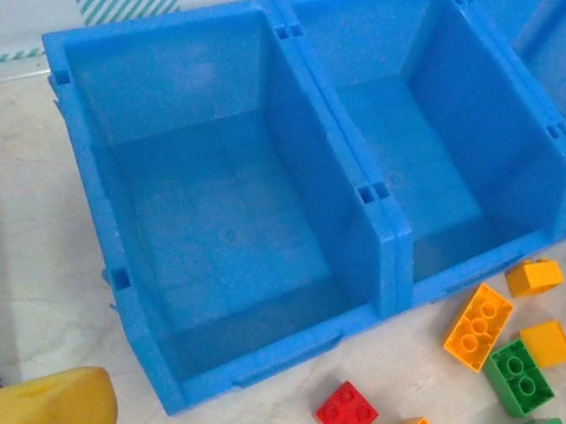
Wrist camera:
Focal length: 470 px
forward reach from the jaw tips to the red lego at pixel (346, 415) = 15.3 cm
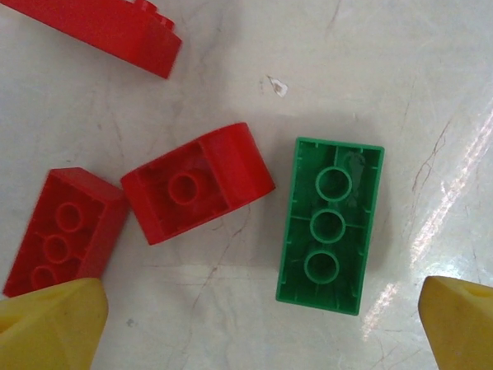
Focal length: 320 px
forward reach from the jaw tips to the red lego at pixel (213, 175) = 5.0 cm
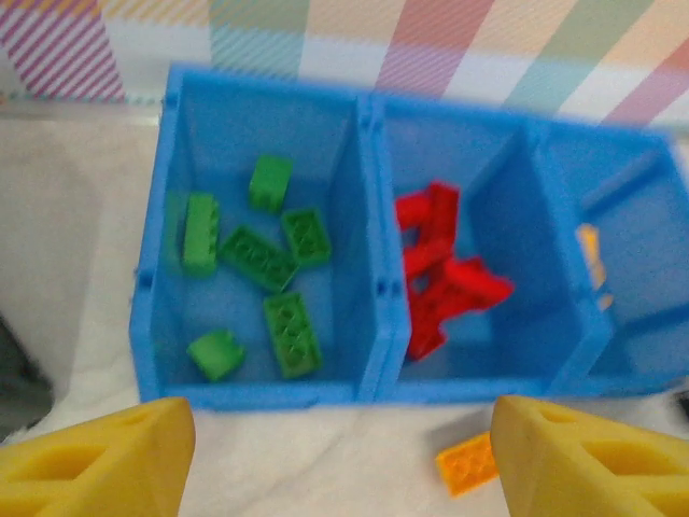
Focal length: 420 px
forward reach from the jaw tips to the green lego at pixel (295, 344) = 20.6 cm
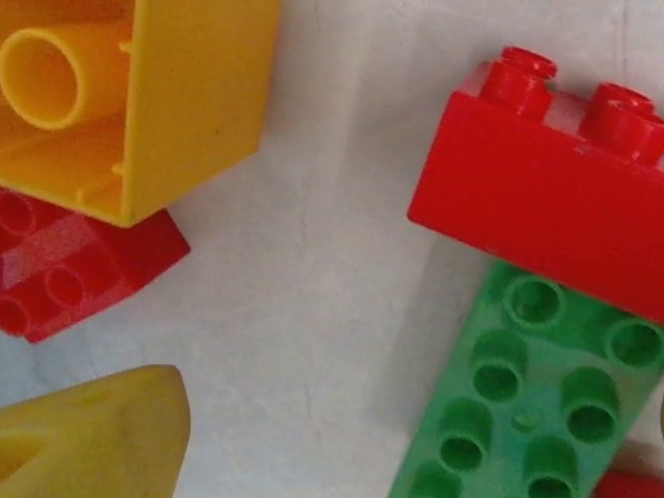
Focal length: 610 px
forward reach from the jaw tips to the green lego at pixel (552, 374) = 0.7 cm
